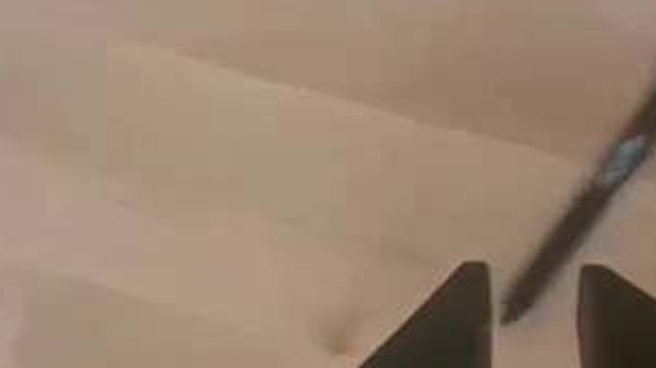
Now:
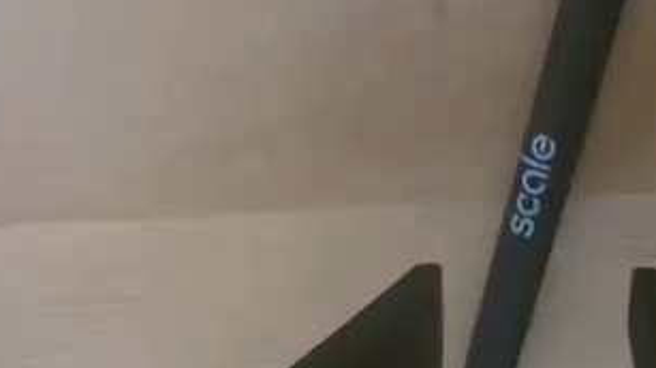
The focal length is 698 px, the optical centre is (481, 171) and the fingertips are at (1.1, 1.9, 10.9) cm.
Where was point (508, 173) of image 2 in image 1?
[604, 152]
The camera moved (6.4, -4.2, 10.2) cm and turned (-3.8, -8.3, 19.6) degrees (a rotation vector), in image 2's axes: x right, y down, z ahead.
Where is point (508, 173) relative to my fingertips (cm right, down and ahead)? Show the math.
Same point in image 1: (604, 152)
Lens distortion: small
Without the rotation = (604, 152) rotated by (3.8, 8.3, -19.6) degrees = (688, 45)
Disparity in x = 688 - 508 = 180 px
Pixels from centre = 688 - 481 = 207 px
Depth = (focal length * move right - pixels from centre * move ahead) / disparity = (698 * 6.4 - 207 * 10.2) / 180 = (4467.2 - 2111.4) / 180 = 2355.8 / 180 = 13.1 cm
Right of the camera = (x - centre x) * depth / focal length = (508 - 481) * 13.1 / 698 = 0.5 cm
Down from the camera = (y - centre y) * depth / focal length = (173 - 171) * 13.1 / 698 = 0.0 cm
From the fingertips = (right, down, depth) - fingertips = (0.5, 0.0, 13.1) - (1.1, 1.9, 10.9) = (-0.6, -1.9, 2.2) cm
Between the fingers? no
